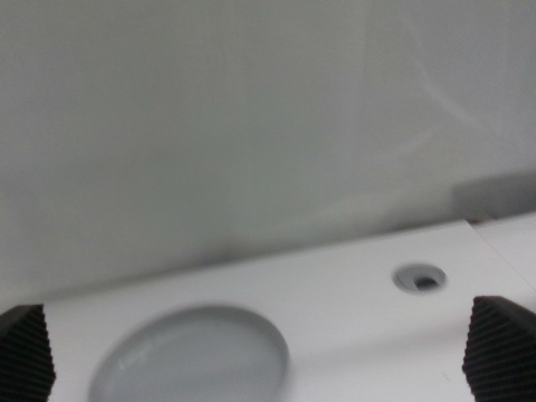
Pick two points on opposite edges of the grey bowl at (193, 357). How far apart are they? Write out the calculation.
Real size ≈ 17.6 cm
Edges: (112, 353), (287, 353)
Size in pixels = 287 - 112 = 175 px
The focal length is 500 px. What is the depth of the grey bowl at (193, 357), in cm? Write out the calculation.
Distance = focal length * real size / size in pixels = 500 * 17.6 / 175 = 50.3 cm
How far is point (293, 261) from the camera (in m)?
0.64
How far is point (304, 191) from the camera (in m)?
0.65
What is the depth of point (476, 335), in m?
0.12
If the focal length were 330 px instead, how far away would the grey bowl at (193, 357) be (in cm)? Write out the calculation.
Distance = focal length * real size / size in pixels = 330 * 17.6 / 175 = 33.2 cm
